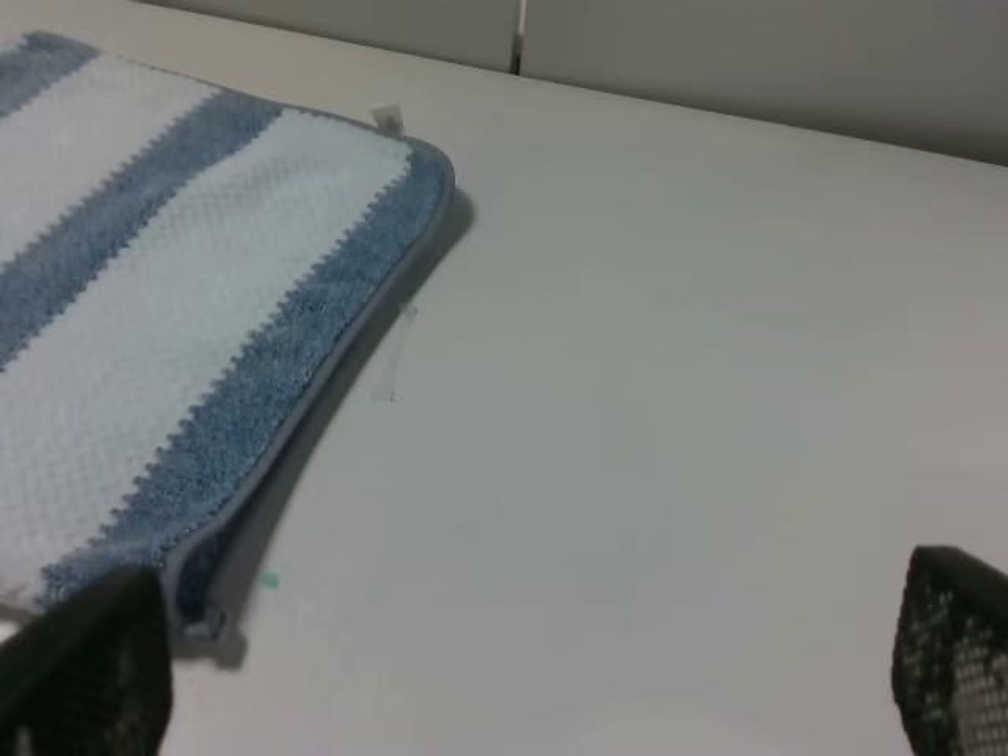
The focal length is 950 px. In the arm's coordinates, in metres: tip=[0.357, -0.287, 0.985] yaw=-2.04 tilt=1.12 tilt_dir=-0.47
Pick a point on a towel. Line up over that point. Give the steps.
Towel: pixel (205, 237)
Spot straight below the gripper: below the image
Error right in the image: about -0.163 m
Error up in the image: about 0.346 m
Image right, in the arm's axes = (cos(yaw), sin(yaw)) = (cos(-2.04), sin(-2.04)) = (-0.452, -0.892)
Image up, in the arm's axes = (-sin(yaw), cos(yaw)) = (0.892, -0.452)
Move = error right * image right + error up * image up = -0.163 * (-0.452, -0.892) + 0.346 * (0.892, -0.452) = (0.382, -0.011) m
New position = tip + move = (0.357, -0.287) + (0.382, -0.011) = (0.739, -0.298) m
Length of the move = sqrt(0.382^2 + (-0.011)^2) = 0.382 m
Lined up before moving (within 0.02 m)? 0.382 >= 0.02, so no
